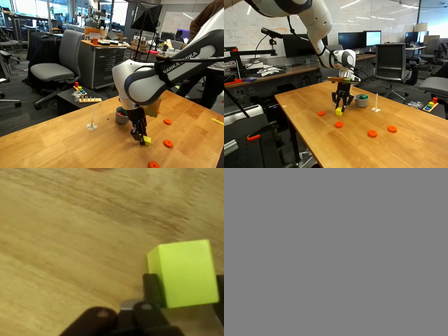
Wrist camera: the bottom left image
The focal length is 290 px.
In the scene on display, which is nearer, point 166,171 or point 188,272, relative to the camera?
point 188,272

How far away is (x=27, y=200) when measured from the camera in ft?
0.639

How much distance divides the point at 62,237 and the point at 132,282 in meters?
0.052

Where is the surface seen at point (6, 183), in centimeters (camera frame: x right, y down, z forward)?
(-6.8, -4.4, 19.8)

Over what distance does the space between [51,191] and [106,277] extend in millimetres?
67

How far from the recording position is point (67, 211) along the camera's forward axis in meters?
0.191

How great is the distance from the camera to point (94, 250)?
0.186 metres

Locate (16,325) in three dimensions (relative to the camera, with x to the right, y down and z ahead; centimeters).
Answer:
(-5.7, 4.5, 18.3)

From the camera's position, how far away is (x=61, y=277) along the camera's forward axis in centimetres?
18.5

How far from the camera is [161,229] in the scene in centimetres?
18.5

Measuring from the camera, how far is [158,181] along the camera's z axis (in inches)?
7.47

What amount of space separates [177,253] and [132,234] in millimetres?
41

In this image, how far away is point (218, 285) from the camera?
16.0 centimetres

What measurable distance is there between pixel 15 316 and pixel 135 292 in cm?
7.5

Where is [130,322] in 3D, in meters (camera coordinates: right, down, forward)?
(0.008, 0.029, 0.122)

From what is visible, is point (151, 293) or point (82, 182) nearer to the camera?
point (151, 293)

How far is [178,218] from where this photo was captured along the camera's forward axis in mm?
185

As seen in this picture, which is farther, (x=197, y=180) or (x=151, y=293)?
(x=197, y=180)

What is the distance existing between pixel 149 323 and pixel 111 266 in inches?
3.00

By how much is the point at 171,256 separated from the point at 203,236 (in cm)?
4.1

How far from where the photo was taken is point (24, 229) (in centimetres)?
19.2
